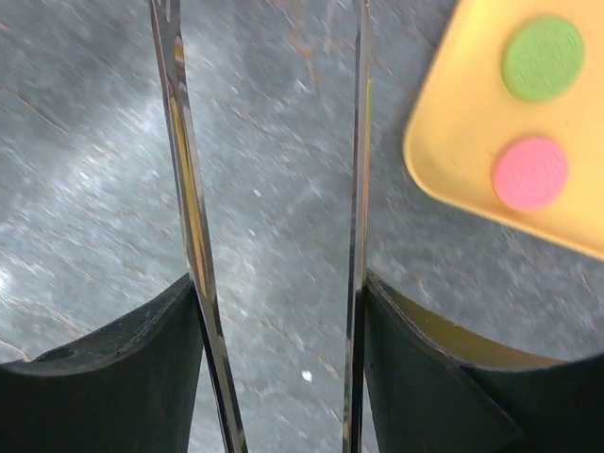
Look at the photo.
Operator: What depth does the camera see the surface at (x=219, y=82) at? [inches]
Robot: The surface at (x=219, y=82) sits about 9.3 inches away.
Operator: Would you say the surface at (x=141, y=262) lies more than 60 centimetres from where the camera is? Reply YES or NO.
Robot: NO
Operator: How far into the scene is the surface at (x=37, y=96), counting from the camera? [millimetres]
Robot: The surface at (x=37, y=96) sits about 233 millimetres away.
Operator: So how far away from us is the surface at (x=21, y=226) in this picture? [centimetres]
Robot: Close to 25.3 centimetres.
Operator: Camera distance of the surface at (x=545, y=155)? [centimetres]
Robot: Approximately 24.9 centimetres.
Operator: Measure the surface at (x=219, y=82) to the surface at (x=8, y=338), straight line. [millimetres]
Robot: Roughly 227 millimetres.
